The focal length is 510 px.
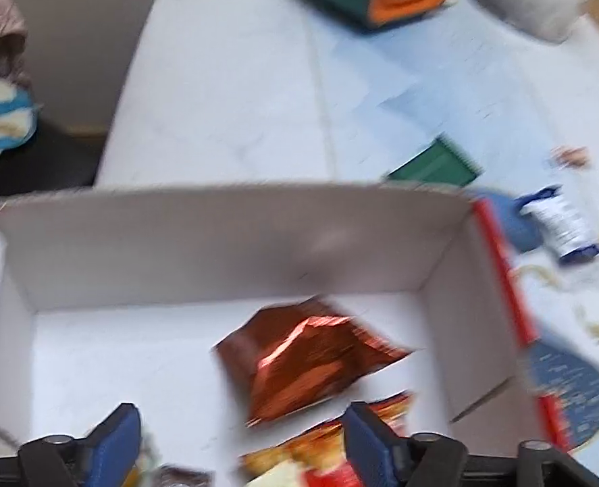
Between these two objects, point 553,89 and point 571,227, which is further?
point 553,89

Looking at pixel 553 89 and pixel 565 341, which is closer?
pixel 565 341

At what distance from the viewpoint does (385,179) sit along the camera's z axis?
420mm

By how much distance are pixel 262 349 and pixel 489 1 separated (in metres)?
0.683

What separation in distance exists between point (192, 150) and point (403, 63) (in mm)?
279

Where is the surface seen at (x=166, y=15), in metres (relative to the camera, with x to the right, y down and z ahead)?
(-0.146, -0.268, 0.531)

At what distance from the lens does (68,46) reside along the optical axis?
106.8cm

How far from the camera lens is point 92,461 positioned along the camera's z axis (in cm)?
9.4

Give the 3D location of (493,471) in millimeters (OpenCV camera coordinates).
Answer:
(40, 44, 88)

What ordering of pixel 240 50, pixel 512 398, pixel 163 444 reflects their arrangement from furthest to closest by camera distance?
pixel 240 50 > pixel 163 444 > pixel 512 398

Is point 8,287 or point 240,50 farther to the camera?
point 240,50

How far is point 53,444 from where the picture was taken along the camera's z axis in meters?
0.090

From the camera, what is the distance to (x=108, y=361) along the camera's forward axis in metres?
0.290

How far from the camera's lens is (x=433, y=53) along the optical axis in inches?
22.51

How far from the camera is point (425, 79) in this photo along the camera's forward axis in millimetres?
533

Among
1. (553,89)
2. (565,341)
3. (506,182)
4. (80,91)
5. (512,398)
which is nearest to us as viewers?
(512,398)

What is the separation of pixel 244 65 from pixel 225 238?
0.904 ft

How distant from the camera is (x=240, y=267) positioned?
30.2cm

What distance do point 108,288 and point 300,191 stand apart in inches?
5.20

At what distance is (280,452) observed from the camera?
9.40 inches

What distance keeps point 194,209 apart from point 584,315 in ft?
1.096

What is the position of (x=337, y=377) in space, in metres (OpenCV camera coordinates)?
(0.022, 0.074, 0.272)

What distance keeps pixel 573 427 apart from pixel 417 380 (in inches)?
5.35
